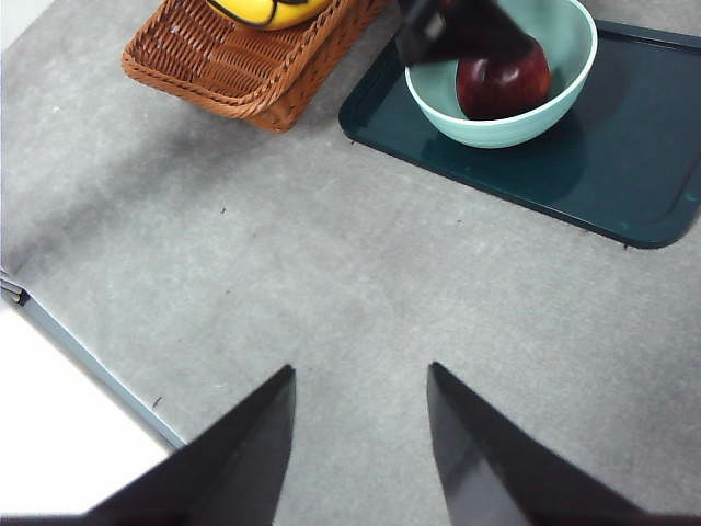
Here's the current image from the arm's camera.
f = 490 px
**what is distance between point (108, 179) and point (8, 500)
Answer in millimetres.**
approx. 282 mm

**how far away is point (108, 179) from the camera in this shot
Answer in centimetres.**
approx. 48 cm

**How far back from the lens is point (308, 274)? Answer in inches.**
approx. 14 in

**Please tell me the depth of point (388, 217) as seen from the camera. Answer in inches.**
approx. 14 in

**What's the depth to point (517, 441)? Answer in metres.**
approx. 0.08 m

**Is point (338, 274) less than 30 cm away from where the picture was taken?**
no

